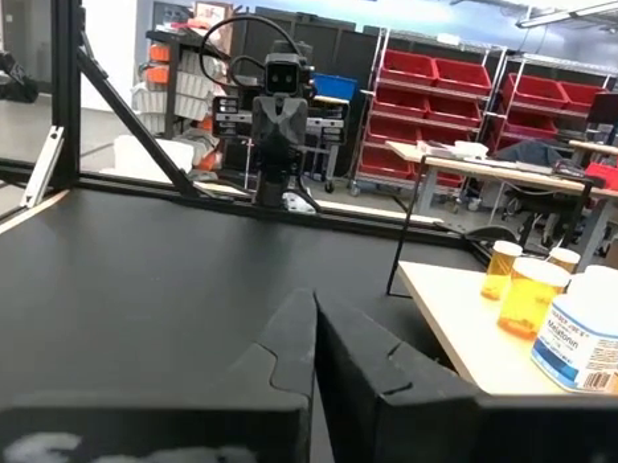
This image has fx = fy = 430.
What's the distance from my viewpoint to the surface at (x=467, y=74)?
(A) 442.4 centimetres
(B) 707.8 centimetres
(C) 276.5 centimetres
(A)
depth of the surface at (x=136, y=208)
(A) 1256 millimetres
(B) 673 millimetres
(B)
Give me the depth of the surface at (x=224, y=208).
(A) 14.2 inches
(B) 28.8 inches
(B)
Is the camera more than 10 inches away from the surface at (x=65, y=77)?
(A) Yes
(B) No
(A)
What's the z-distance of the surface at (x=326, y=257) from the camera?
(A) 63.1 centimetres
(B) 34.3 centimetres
(A)
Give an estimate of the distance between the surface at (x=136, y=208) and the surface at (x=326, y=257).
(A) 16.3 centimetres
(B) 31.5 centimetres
(B)
